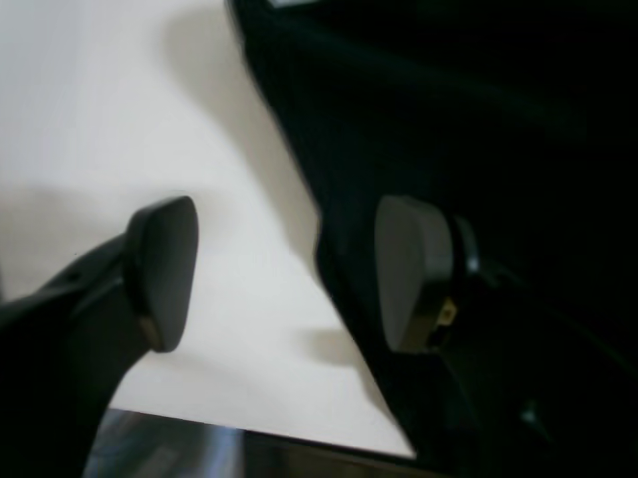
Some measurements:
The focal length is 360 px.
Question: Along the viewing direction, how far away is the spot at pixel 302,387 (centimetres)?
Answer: approximately 22.8cm

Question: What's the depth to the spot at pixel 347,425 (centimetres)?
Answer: approximately 22.3cm

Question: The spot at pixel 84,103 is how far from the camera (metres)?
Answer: approximately 0.233m

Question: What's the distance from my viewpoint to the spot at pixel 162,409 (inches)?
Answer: approximately 10.4in

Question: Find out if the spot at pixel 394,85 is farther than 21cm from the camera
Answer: no

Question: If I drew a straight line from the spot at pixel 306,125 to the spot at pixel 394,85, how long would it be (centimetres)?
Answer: approximately 4.1cm

